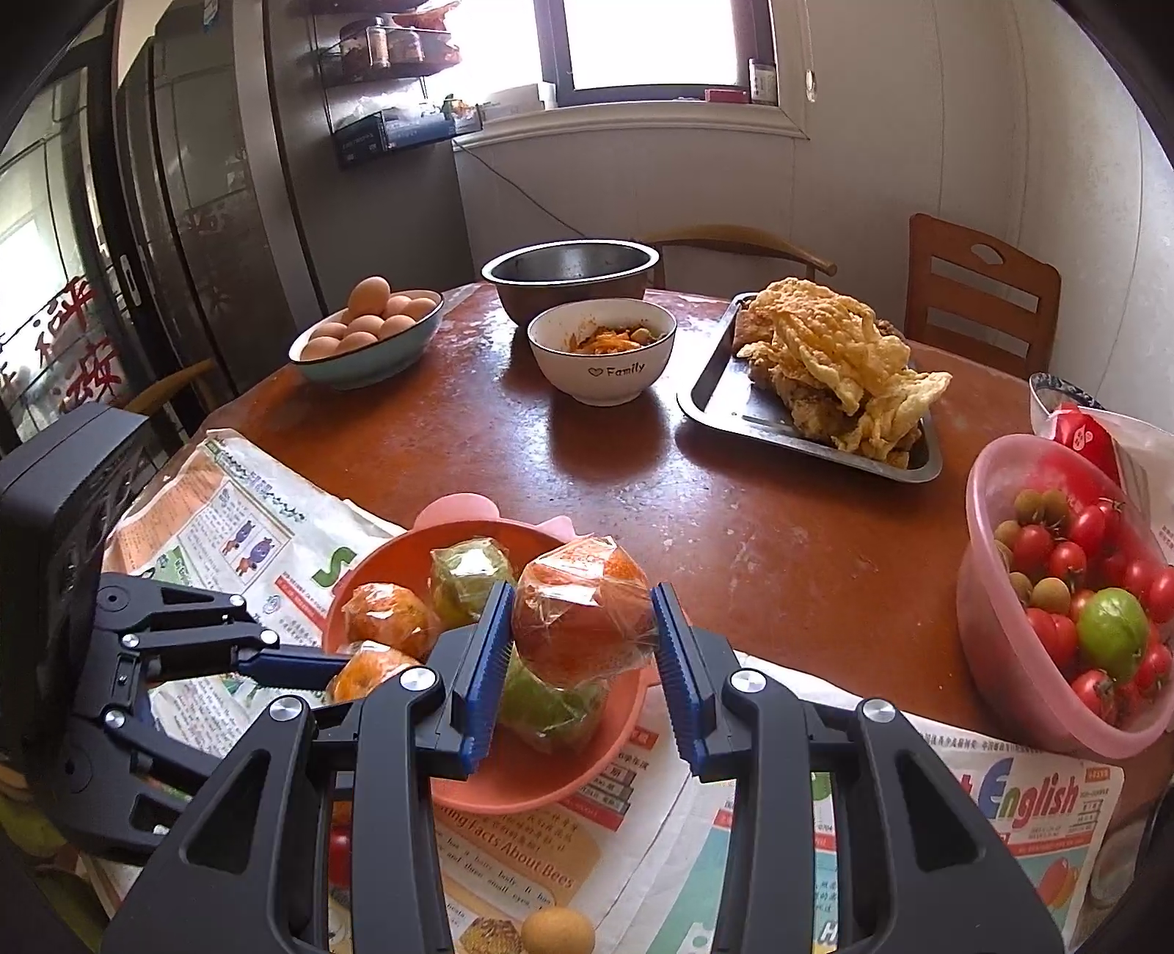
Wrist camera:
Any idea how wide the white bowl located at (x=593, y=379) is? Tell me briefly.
To fit around the white bowl located at (x=593, y=379), the fingers should spread 0.098 m.

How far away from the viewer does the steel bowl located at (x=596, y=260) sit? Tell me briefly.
The z-distance from the camera to the steel bowl located at (x=596, y=260) is 0.499 m.

